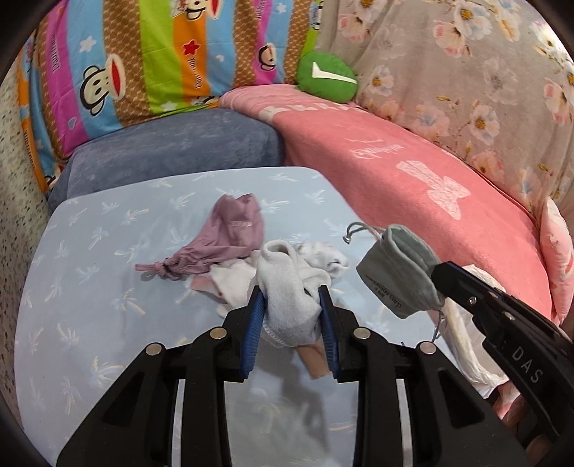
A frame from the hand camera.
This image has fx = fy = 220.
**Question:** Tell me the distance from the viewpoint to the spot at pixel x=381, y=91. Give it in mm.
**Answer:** 891 millimetres

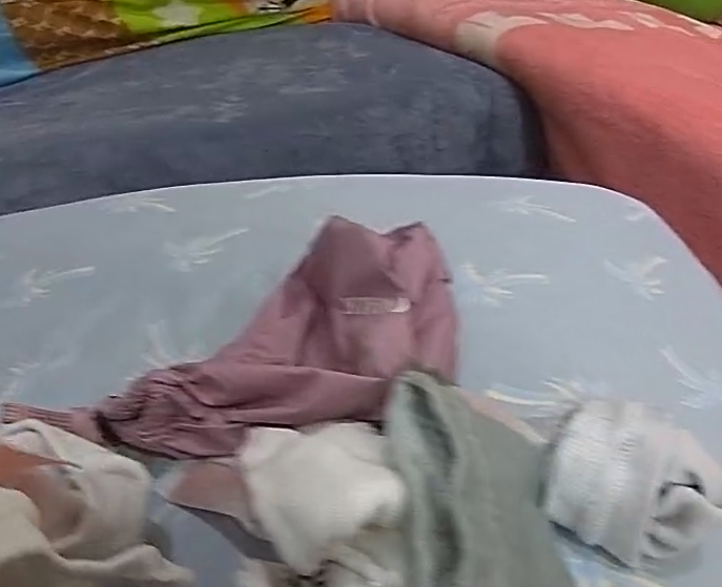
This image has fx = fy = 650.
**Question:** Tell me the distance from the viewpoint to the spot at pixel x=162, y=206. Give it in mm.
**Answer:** 410 millimetres

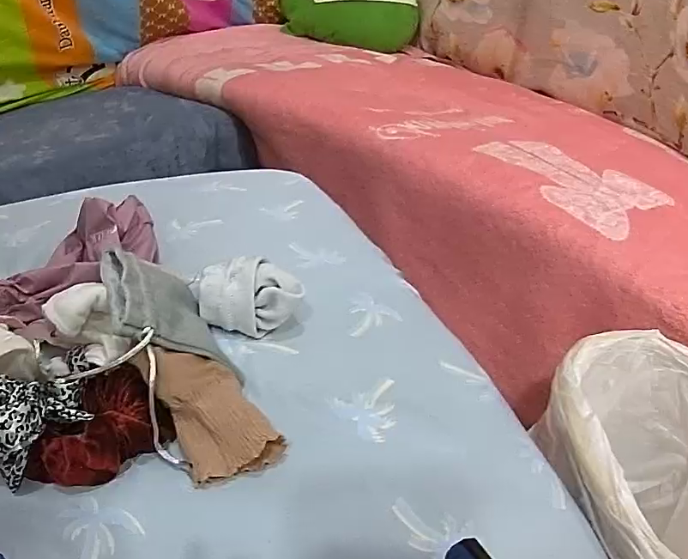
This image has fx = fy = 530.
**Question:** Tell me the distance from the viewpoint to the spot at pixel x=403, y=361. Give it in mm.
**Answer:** 340 millimetres

